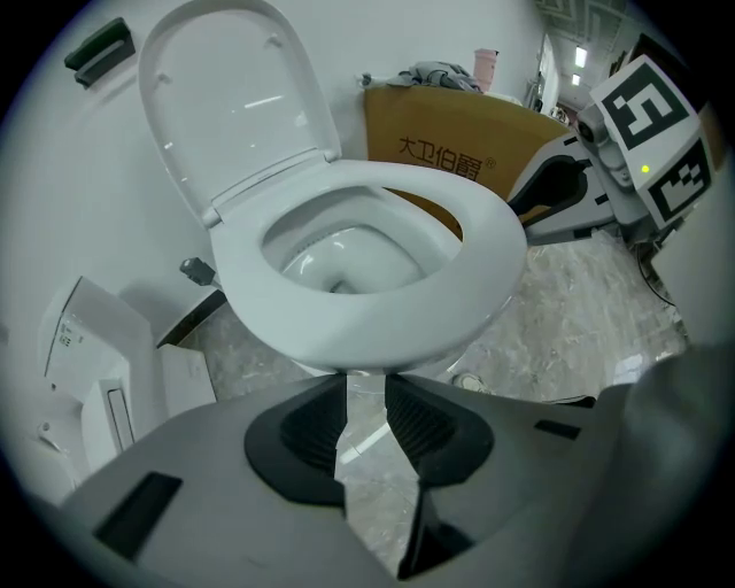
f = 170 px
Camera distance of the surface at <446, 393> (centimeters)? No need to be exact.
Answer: roughly 6 centimeters
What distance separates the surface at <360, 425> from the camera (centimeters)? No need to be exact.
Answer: roughly 48 centimeters
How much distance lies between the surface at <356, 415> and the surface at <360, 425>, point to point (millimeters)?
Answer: roughly 36 millimeters
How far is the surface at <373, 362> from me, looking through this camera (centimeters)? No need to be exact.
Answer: roughly 9 centimeters
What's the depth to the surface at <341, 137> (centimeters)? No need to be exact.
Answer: roughly 60 centimeters
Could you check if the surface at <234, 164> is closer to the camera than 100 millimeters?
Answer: nope
